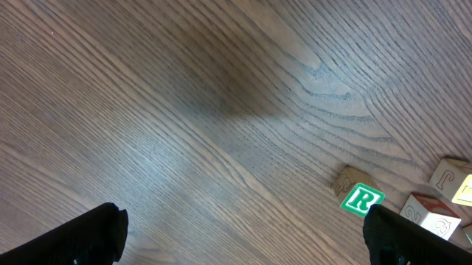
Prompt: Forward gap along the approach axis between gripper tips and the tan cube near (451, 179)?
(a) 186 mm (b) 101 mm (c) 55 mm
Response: (b)

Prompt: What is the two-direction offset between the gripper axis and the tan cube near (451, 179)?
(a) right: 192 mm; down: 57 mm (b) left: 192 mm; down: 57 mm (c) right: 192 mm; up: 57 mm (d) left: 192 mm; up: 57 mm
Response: (a)

